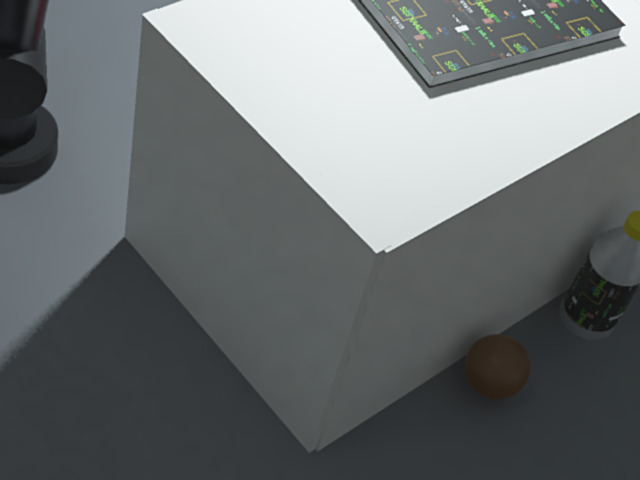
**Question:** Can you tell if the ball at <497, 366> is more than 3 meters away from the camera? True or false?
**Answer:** False

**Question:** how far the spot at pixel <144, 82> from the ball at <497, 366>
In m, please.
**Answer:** Around 0.441 meters

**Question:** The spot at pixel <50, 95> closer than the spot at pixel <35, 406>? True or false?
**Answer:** False

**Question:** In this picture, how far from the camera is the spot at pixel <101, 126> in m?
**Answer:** Around 1.365 meters

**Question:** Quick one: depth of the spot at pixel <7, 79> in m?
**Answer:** Around 1.178 meters

